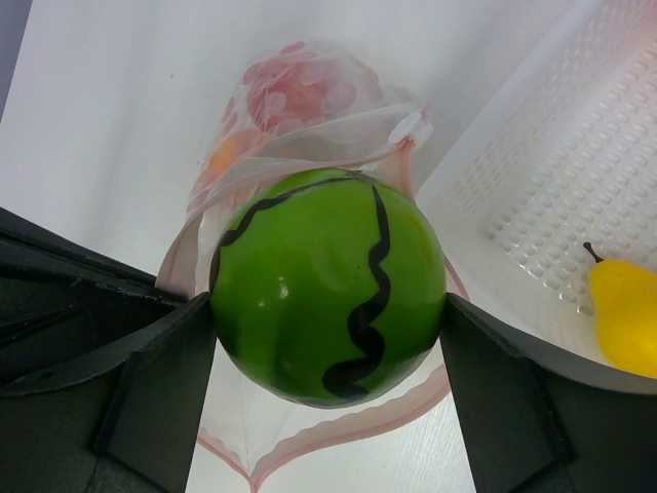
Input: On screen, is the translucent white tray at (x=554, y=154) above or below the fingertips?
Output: above
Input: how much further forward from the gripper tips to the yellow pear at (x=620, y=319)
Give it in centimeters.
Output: 4.9 centimeters
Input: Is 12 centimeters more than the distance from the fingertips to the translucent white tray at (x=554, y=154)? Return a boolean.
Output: false
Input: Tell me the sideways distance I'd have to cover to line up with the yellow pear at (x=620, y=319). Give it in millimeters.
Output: right 187 millimeters
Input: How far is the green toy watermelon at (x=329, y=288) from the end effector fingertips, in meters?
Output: 0.042 meters
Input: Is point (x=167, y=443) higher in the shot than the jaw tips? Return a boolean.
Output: false
